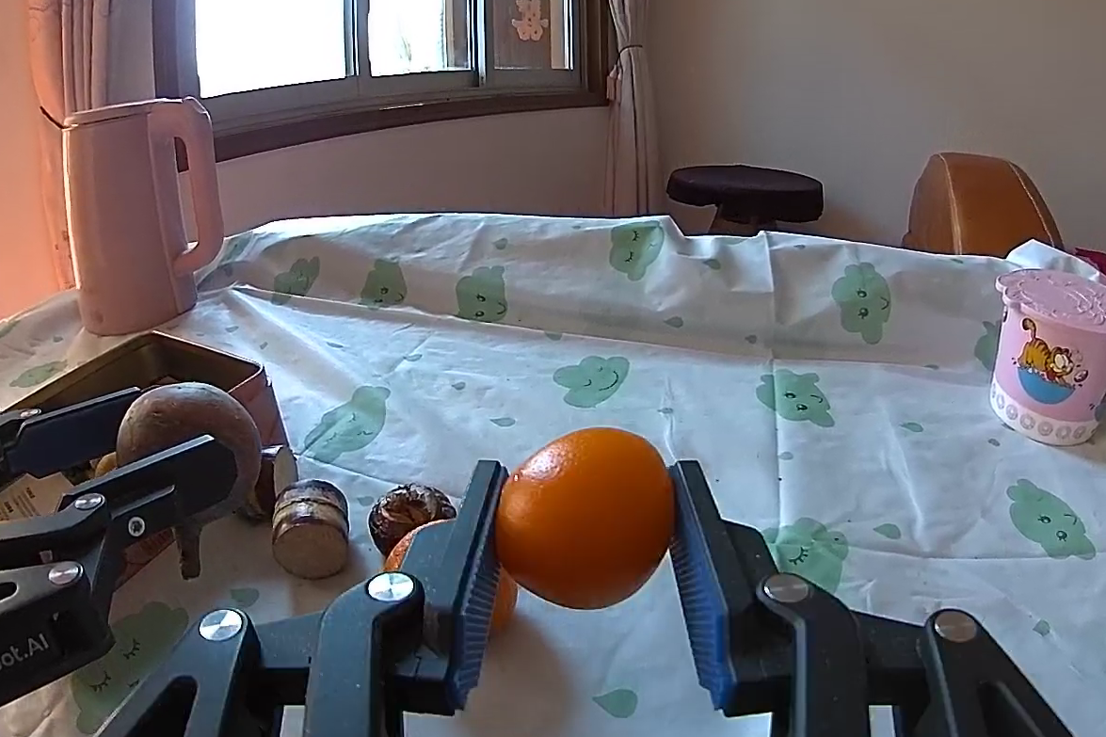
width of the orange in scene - 3.2 centimeters
